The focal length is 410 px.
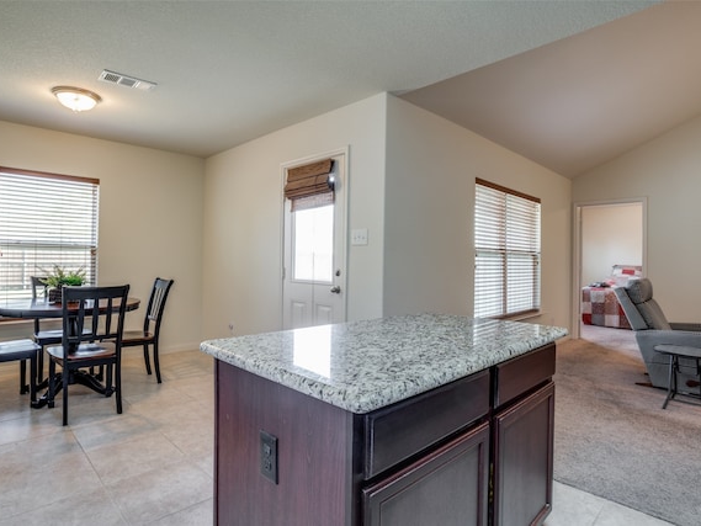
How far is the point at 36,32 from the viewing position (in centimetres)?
230

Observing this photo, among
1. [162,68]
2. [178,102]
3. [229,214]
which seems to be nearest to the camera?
[162,68]

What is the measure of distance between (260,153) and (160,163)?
4.58 ft

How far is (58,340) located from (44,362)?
3.97 feet

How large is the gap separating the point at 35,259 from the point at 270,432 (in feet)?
13.8

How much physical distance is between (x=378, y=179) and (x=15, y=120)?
11.5ft

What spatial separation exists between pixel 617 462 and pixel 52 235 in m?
5.14

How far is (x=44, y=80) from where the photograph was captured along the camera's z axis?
291cm

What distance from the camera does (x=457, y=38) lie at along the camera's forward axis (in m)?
2.43

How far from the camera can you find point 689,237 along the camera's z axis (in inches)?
207

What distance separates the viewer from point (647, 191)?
5.54 meters

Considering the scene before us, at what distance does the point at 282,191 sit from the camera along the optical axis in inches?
161

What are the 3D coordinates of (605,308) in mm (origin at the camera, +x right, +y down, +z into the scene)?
(4609, 824, 7522)

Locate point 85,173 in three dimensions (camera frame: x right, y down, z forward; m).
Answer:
(-2.84, -0.96, 4.26)

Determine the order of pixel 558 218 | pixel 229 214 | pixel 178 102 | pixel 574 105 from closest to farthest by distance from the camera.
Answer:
pixel 178 102 < pixel 574 105 < pixel 229 214 < pixel 558 218

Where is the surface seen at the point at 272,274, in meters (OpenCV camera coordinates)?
(-0.81, 0.11, 4.19)

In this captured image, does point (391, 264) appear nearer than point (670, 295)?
Yes

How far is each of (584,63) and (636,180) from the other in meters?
3.01

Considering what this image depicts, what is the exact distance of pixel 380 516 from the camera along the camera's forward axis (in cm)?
91

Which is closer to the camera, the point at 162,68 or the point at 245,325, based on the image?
the point at 162,68

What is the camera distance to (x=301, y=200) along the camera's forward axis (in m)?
3.87

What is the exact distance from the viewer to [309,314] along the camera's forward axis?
377 cm

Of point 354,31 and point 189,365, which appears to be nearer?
point 354,31
